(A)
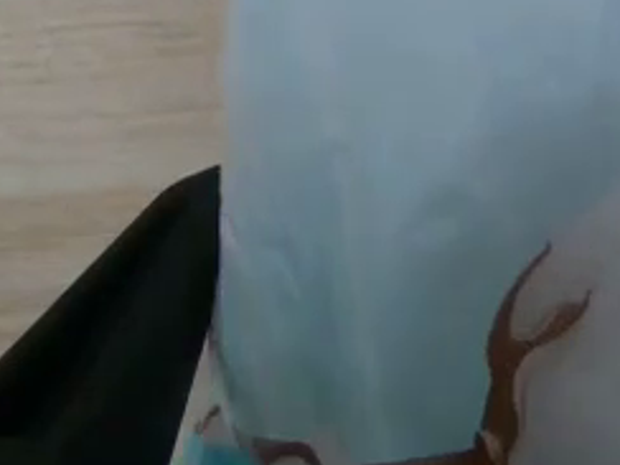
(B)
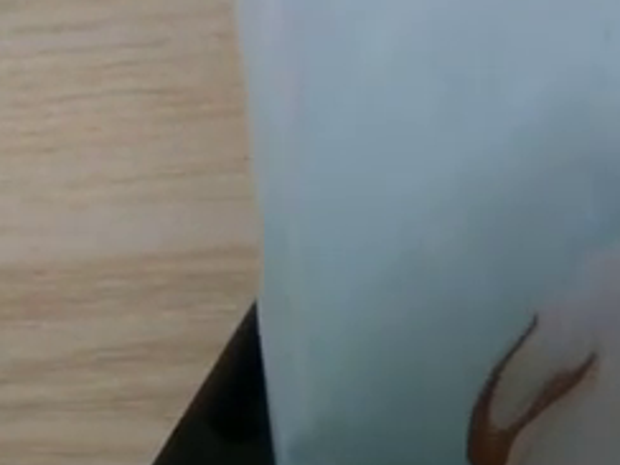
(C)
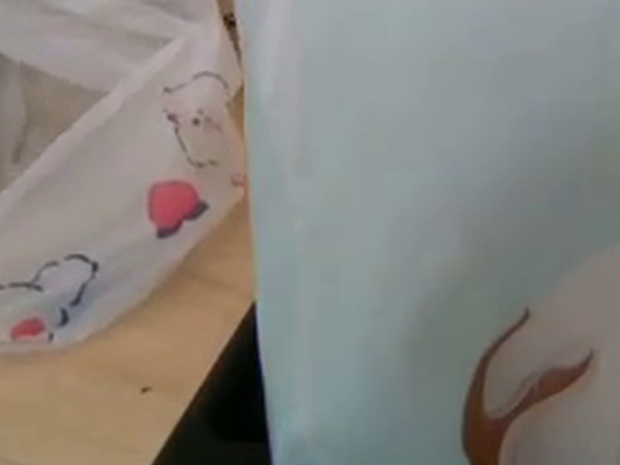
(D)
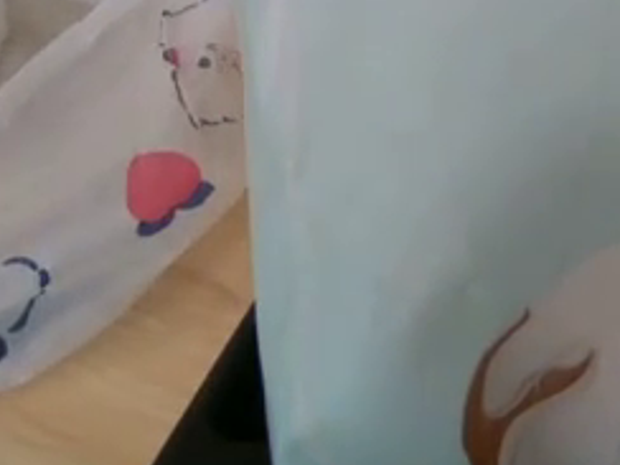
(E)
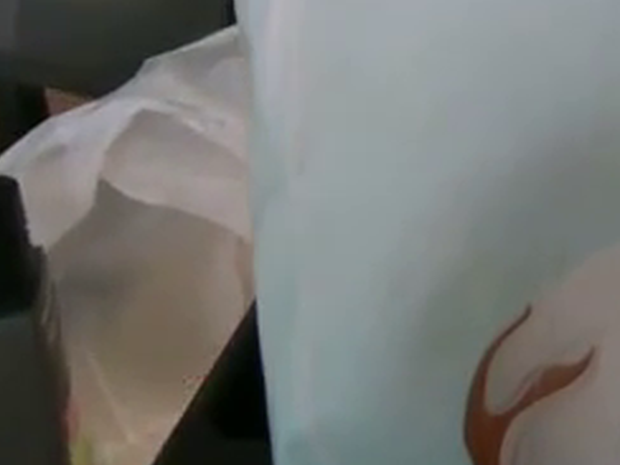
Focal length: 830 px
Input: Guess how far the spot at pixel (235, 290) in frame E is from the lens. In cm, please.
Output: 42.0
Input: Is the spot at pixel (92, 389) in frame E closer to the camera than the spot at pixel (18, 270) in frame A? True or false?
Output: False.
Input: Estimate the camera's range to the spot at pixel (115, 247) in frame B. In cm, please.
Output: 16.0
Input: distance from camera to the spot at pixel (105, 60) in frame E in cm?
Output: 47.6
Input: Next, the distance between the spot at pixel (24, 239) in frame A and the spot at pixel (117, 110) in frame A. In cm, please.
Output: 3.2
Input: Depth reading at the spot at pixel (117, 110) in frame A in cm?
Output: 17.2
